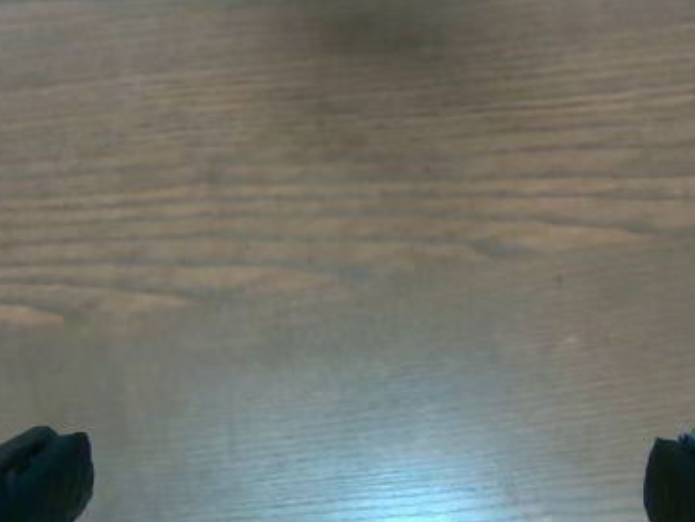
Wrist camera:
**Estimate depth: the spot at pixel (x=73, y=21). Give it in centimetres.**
38.0 centimetres from the camera.

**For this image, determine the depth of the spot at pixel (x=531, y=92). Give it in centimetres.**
36.9 centimetres, roughly.

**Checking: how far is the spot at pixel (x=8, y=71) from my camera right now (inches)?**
About 14.9 inches from the camera.

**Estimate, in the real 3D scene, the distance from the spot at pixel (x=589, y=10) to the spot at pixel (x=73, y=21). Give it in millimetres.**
316 millimetres

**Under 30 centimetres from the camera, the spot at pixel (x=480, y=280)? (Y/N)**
N

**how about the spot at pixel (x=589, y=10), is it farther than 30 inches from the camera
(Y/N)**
N

